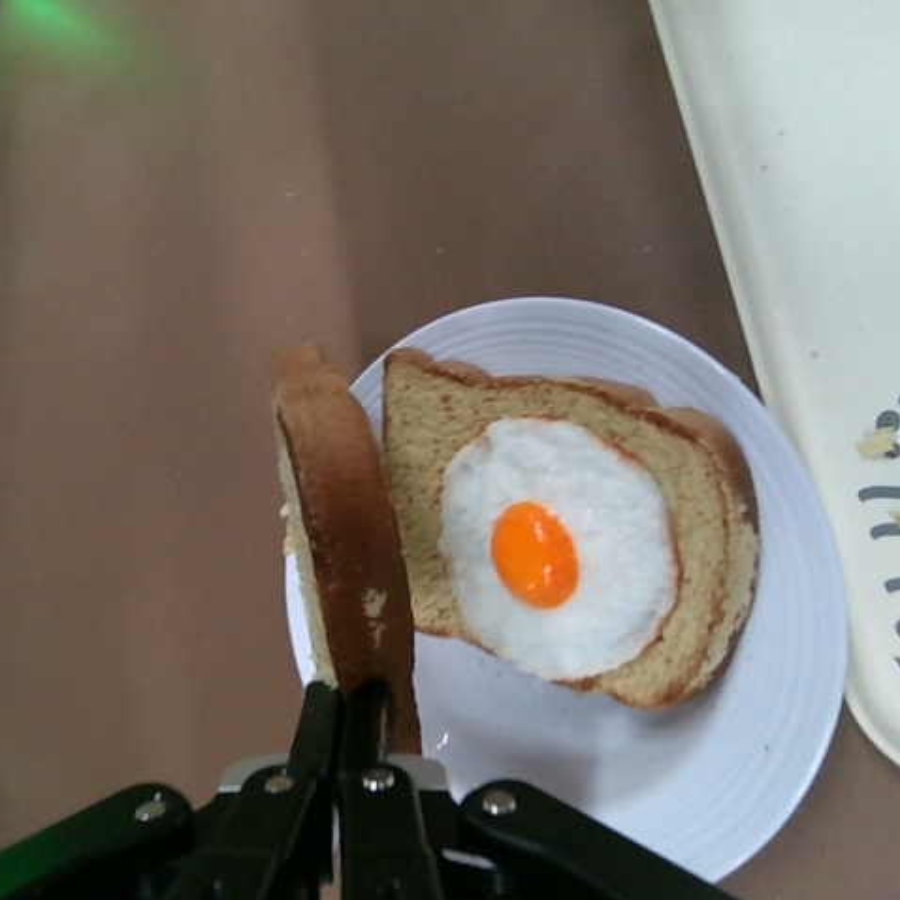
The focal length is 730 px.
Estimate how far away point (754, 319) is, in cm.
24.9
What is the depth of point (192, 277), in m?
0.437
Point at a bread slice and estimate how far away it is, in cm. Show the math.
Position in the image: (343, 531)
Endpoints: (306, 344), (372, 679)
Apparent span = √((372 − 306)² + (679 − 344)²) = 341 px
True span ≈ 6.8 cm
Distance from the camera = focal length × true span / apparent span = 730 × 6.8 / 341 = 14.6 cm
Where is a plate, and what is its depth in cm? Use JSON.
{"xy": [699, 780], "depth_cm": 23.2}
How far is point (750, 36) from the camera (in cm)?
25.7
